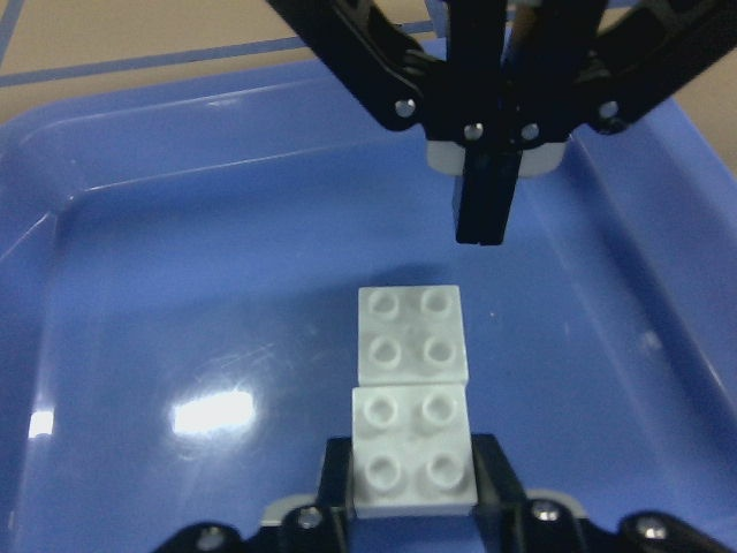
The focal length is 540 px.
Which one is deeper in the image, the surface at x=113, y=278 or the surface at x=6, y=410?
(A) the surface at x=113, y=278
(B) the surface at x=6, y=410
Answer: A
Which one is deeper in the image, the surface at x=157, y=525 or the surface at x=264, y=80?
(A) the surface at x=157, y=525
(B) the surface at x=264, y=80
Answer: B
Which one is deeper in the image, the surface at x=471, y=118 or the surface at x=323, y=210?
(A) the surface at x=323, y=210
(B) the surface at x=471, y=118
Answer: A
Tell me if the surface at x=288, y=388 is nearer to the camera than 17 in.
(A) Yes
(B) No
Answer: A
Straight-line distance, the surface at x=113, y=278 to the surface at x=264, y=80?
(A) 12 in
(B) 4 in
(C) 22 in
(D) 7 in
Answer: B
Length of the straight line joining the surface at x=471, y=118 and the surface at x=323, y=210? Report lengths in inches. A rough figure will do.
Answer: 4 in
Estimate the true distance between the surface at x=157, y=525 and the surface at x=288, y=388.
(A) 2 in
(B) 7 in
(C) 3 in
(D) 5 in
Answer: A
